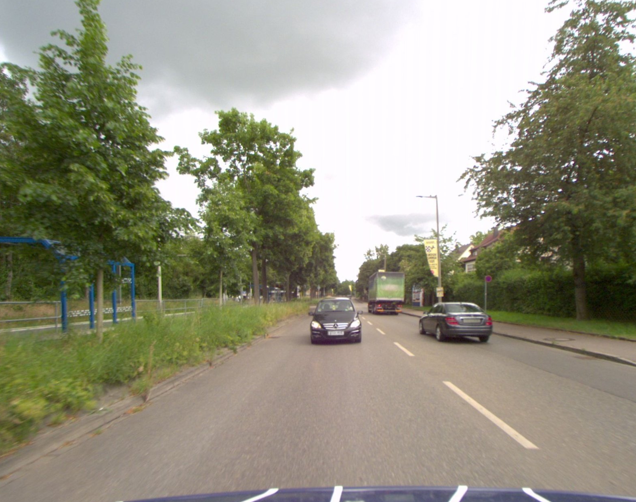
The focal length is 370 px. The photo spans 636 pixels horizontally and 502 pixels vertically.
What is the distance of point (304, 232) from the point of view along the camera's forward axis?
2403cm

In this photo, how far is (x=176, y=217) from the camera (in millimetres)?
8312

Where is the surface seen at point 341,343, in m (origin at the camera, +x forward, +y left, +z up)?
(12.76, -0.87, -3.32)

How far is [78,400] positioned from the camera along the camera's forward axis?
4393 mm

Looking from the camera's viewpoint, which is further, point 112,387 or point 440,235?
point 440,235

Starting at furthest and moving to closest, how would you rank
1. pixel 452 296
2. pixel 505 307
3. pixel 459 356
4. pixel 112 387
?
pixel 452 296
pixel 505 307
pixel 459 356
pixel 112 387

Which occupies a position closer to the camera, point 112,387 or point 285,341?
point 112,387

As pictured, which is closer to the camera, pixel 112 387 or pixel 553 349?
pixel 112 387

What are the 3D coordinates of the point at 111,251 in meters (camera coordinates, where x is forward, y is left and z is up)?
(7.60, 4.05, -0.06)

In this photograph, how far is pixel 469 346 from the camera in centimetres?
1163

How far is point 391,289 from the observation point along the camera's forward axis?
32107 millimetres

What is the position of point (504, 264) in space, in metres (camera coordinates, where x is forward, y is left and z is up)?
(29.00, -15.22, -1.17)

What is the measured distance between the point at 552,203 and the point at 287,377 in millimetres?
11946

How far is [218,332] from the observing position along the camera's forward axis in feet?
33.0

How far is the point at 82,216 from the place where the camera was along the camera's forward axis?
7879mm

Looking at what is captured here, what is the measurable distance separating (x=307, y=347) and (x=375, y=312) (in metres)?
23.7

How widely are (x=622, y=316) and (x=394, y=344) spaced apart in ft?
39.2

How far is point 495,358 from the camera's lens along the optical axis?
371 inches

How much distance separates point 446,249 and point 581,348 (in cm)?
3111

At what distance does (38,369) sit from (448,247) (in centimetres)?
3837

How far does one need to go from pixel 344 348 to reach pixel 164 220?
656cm

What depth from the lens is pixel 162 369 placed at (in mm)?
6578

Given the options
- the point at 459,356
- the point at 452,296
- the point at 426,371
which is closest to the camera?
the point at 426,371
